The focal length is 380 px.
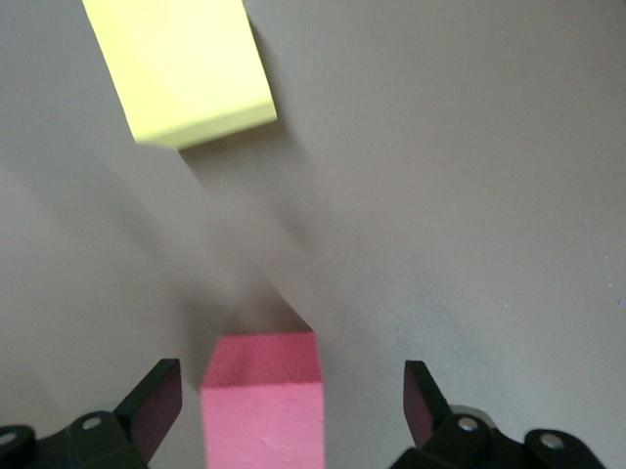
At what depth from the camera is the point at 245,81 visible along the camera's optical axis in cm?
16.2

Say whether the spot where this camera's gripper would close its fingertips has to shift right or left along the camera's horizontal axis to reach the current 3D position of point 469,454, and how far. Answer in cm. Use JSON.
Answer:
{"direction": "right", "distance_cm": 4.8}

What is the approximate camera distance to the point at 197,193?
0.745 feet

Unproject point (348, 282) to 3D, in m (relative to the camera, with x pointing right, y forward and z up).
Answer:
(0.021, 0.243, -0.028)

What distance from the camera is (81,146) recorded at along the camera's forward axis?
0.717ft

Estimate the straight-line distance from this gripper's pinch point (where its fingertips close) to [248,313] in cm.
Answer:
8.6

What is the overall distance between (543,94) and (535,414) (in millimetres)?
219

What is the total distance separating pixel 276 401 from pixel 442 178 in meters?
0.16

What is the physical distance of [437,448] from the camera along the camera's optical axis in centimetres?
9.1

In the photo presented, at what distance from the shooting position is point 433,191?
23.6 cm

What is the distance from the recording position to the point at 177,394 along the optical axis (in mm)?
149

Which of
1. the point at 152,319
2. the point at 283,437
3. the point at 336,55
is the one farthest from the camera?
the point at 152,319

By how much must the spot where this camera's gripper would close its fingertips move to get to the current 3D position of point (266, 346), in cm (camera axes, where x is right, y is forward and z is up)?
(-2.0, 6.6, -0.3)

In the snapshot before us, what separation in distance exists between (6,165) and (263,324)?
177 millimetres

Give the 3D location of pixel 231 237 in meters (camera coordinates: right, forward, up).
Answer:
(-0.052, 0.233, 0.000)

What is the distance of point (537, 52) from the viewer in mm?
225

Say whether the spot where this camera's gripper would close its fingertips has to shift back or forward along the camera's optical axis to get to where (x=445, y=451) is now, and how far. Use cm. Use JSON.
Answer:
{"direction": "back", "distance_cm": 7.4}

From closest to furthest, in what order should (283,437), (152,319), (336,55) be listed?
(283,437) → (336,55) → (152,319)

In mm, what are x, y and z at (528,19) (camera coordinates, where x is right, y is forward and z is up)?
(125, 221, 129)

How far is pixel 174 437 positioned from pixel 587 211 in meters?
0.31

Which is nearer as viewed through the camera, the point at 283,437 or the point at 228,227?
the point at 283,437

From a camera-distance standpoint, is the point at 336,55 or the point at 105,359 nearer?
the point at 336,55

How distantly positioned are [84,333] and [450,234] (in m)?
0.24

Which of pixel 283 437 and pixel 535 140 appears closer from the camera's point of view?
pixel 283 437

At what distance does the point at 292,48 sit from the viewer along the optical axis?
8.49 inches

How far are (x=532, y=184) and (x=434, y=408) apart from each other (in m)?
0.18

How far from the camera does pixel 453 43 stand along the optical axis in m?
0.22
